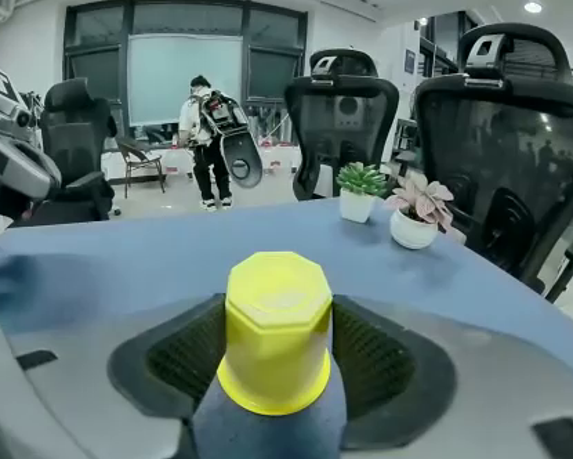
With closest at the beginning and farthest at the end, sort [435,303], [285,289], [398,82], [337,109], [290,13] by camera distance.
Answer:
[285,289] → [435,303] → [337,109] → [290,13] → [398,82]

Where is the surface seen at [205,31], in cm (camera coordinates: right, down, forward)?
(-113.4, -269.2, 197.7)

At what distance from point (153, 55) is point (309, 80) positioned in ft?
9.36

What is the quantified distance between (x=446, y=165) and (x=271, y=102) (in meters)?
3.00

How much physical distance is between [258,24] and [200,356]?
3.65m

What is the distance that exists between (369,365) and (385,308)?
0.087 ft

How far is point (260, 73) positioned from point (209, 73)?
2.481ft

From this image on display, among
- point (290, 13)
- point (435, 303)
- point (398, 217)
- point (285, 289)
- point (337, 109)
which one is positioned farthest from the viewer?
point (290, 13)

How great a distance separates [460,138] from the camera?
418 mm

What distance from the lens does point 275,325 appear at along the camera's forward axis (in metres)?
0.09

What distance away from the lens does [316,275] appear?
0.11m

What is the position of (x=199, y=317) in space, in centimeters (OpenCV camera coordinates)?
(-3.8, 4.0, 8.7)

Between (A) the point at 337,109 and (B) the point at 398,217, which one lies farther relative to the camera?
(A) the point at 337,109

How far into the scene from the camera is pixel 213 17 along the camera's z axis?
1.90 metres

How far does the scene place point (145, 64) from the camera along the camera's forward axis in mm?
1944

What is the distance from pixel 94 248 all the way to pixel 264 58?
3365 mm

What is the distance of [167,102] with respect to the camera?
2.33 metres

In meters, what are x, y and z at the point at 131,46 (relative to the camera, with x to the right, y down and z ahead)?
(-2.113, -2.387, 1.735)

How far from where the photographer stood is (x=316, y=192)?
0.99 metres

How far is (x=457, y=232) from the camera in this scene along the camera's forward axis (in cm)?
47.1

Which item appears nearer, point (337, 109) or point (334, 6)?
point (337, 109)

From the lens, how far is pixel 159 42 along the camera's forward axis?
185.0cm
